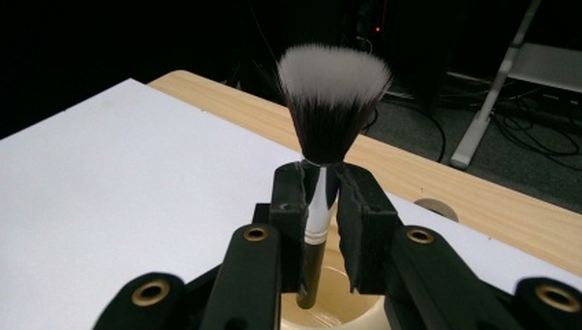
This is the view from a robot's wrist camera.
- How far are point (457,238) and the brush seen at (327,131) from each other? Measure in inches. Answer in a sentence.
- The distance separating point (457,238) and the brush seen at (327,131) is roughly 9.8 in.
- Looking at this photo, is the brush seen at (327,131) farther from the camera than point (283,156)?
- No.
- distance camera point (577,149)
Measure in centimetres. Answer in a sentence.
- Looking through the camera, point (577,149) is about 126.1 cm away.
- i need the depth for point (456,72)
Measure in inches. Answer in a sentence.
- The camera is separated from point (456,72) by 64.3 in.
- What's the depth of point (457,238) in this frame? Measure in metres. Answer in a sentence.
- The distance between the lens and point (457,238) is 0.271 m.
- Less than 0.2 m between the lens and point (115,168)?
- No.
